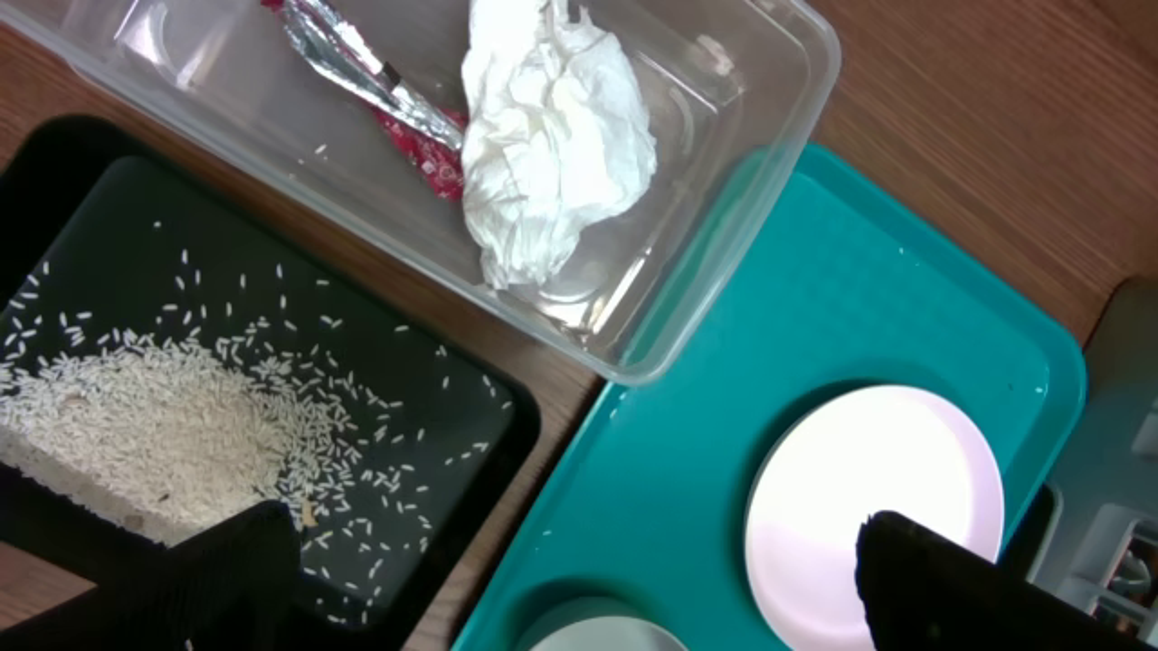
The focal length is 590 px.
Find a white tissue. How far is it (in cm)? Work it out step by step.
Position in the image: (561, 143)
Endpoints: (464, 144), (654, 144)
Size in the image = 654 − 464 = 190 px
Actual size ≈ 10.0 cm
Distance from the camera = focal length × actual size ÷ size in the image = 590 × 10.0 ÷ 190 = 31.1 cm
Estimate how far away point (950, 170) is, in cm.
39.4
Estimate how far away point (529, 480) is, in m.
0.349
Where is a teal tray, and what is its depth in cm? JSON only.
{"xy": [858, 306], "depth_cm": 38.5}
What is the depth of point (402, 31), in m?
0.319
